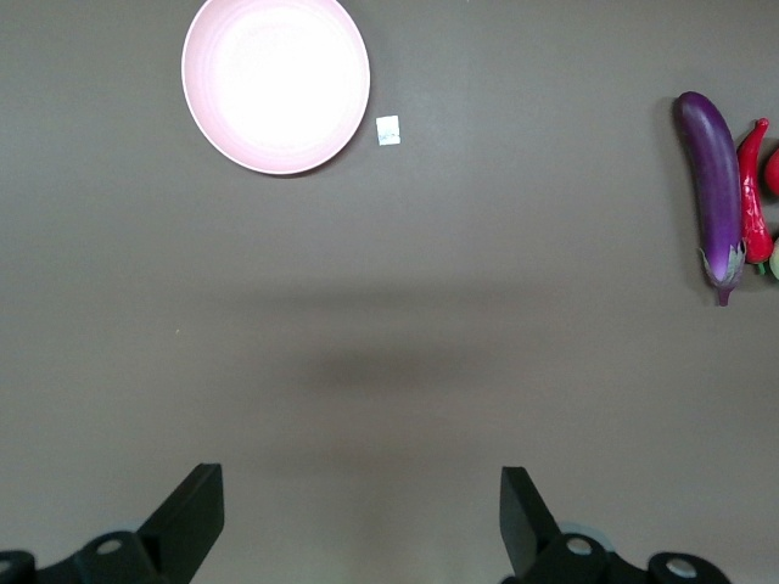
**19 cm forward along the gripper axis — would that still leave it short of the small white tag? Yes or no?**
yes

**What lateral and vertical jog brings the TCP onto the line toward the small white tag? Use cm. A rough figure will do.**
right: 0 cm; up: 22 cm

